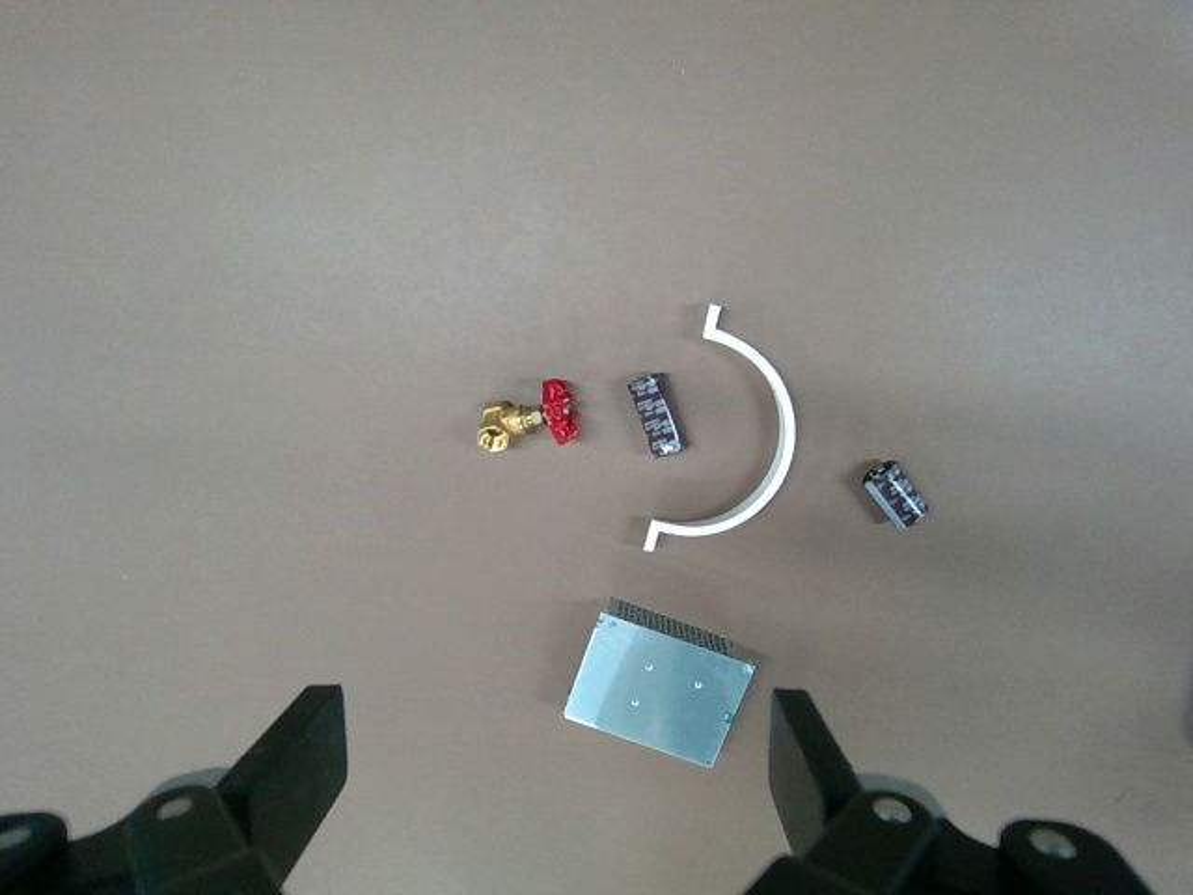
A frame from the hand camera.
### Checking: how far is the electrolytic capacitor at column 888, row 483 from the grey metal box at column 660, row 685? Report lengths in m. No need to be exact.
0.24

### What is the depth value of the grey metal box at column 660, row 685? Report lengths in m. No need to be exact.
0.58

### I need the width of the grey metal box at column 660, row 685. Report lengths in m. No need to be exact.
0.13

